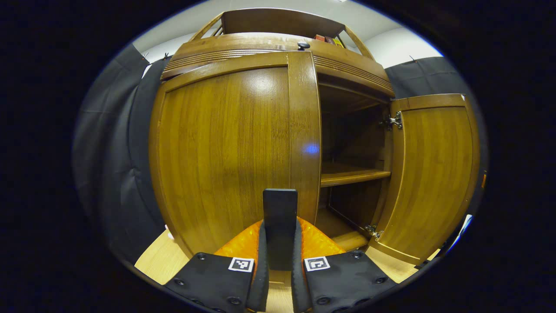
Relative to the camera, is the shelf @ (x=354, y=175) farther off than the spot at (x=245, y=78)? Reply YES or NO. -> YES
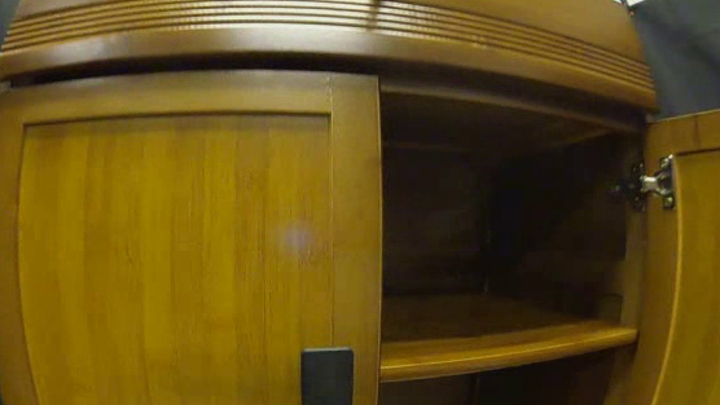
Relative to the camera, is the shoe cabinet @ (x=328, y=21) farther off than the shelf @ (x=496, y=344)? Reply YES or NO. -> NO
